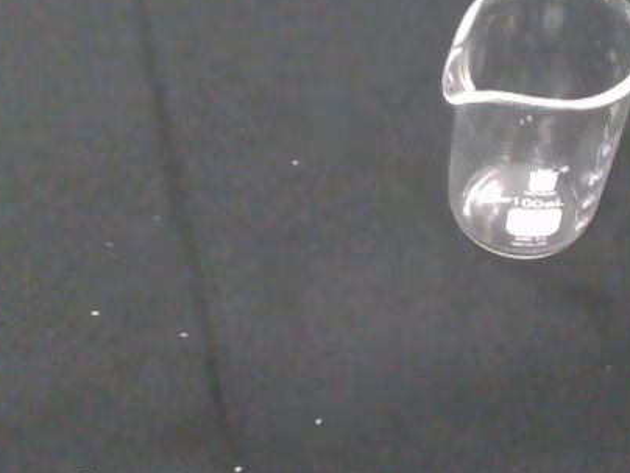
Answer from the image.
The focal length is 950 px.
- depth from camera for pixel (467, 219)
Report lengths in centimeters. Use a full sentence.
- The distance between the lens and pixel (467, 219) is 31.1 cm.
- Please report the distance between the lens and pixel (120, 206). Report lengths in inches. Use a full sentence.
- Measured from the camera, pixel (120, 206) is 13.0 in away.
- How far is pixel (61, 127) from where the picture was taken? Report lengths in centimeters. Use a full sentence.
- The z-distance from the camera to pixel (61, 127) is 35.1 cm.
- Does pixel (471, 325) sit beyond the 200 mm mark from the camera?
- yes
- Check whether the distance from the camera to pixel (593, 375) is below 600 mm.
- yes
